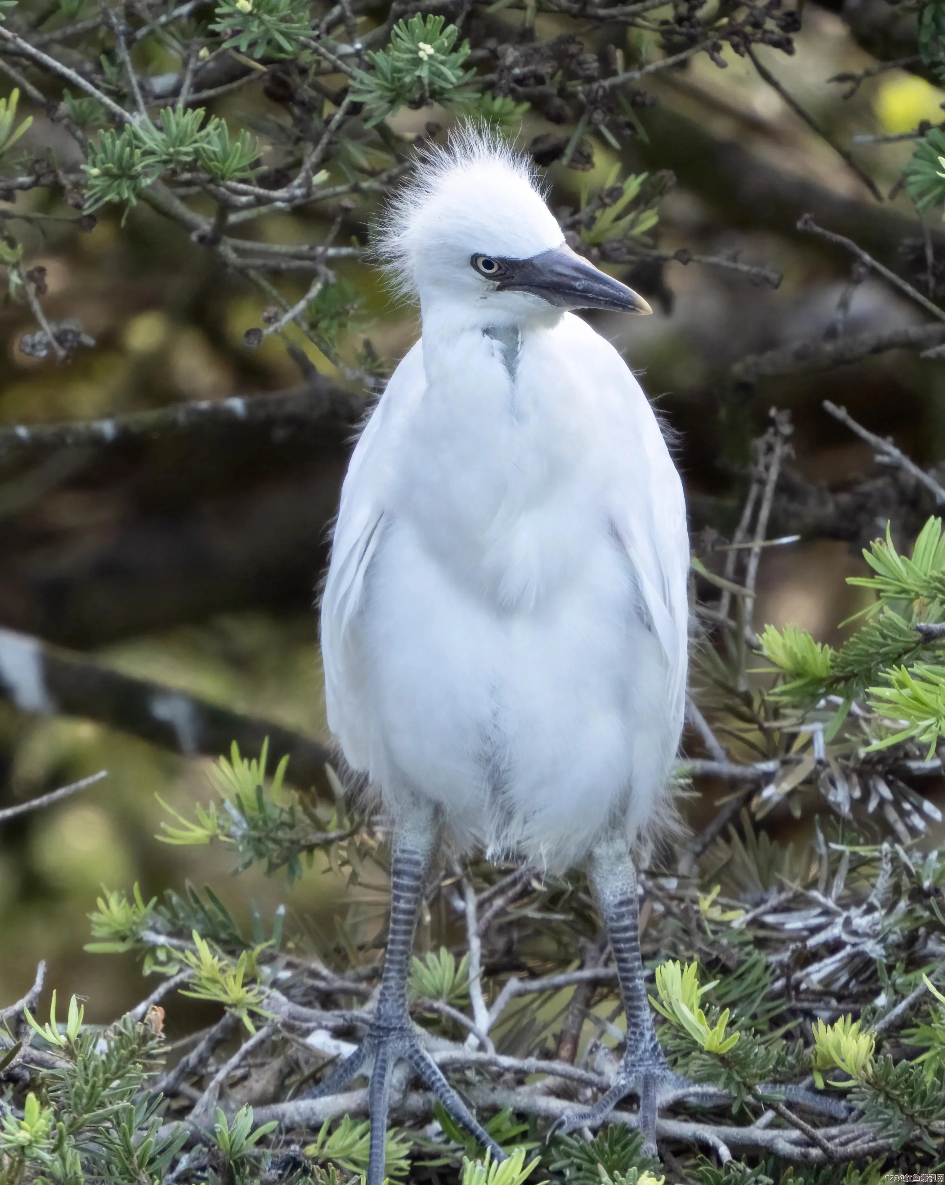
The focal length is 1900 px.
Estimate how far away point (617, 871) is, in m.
0.655
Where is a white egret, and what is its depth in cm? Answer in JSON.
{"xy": [503, 587], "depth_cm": 60.9}
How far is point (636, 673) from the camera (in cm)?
63.1
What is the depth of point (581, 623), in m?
0.618
